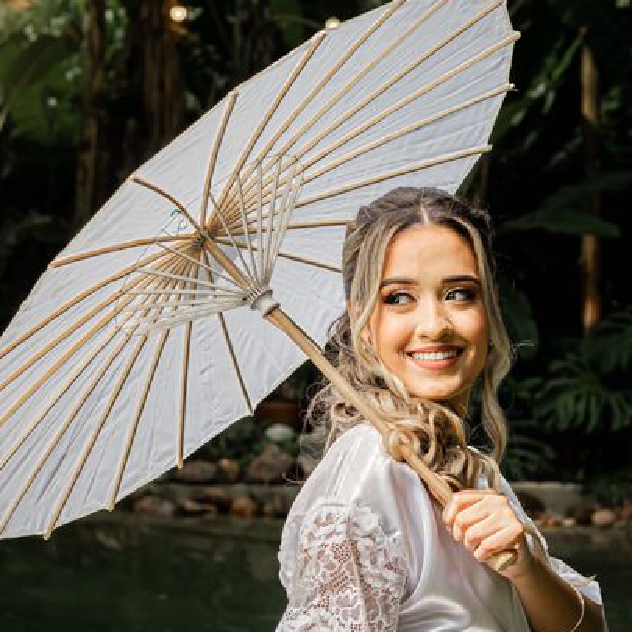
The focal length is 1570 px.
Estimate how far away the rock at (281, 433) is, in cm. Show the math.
Edge pixels: (264, 433), (295, 433)
True size ≈ 16.5 cm
Size in the image = 295 − 264 = 31 px
Distance = focal length × true size / size in the image = 1570 × 16.5 / 31 = 835.6 cm
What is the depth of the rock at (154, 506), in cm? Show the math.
Edge pixels: (134, 502), (176, 509)
True size ≈ 21.1 cm
Size in the image = √((176 − 134)² + (509 − 502)²) = 43 px
Distance = focal length × true size / size in the image = 1570 × 21.1 / 43 = 770.4 cm
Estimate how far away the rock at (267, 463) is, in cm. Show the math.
Edge pixels: (280, 448), (249, 482)
True size ≈ 23.7 cm
Size in the image = √((280 − 249)² + (482 − 448)²) = 46 px
Distance = focal length × true size / size in the image = 1570 × 23.7 / 46 = 808.9 cm
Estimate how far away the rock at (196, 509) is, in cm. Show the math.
Edge pixels: (179, 507), (217, 509)
True size ≈ 19.2 cm
Size in the image = √((217 − 179)² + (509 − 507)²) = 38 px
Distance = focal length × true size / size in the image = 1570 × 19.2 / 38 = 793.3 cm
